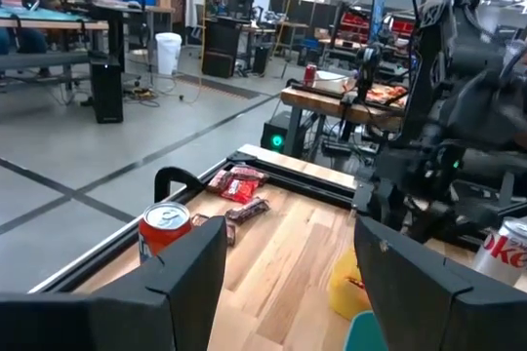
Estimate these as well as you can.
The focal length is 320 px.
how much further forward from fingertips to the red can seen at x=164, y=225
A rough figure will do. 9 in
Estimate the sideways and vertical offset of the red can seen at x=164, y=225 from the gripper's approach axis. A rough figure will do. 5 in to the left / 5 in down
